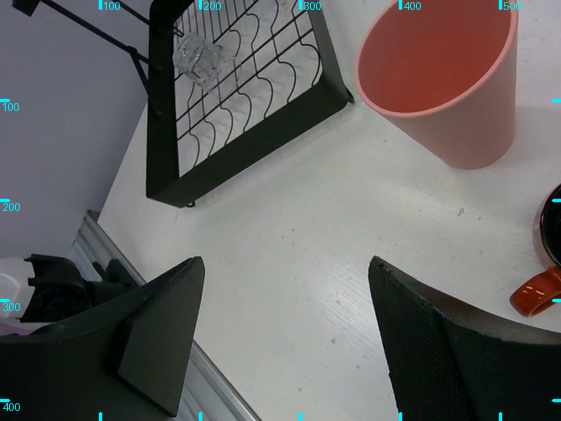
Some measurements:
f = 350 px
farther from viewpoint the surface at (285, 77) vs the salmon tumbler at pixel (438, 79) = the surface at (285, 77)
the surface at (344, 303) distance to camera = 0.322 m
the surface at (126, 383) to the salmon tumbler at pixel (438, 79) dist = 0.272 m
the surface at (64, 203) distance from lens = 0.698 m
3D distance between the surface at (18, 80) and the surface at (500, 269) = 0.742 m
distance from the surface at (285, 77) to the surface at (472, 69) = 0.247 m
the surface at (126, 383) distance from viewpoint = 0.079 m
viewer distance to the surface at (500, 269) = 0.250 m
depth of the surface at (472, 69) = 0.242 m
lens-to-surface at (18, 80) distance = 0.576 m
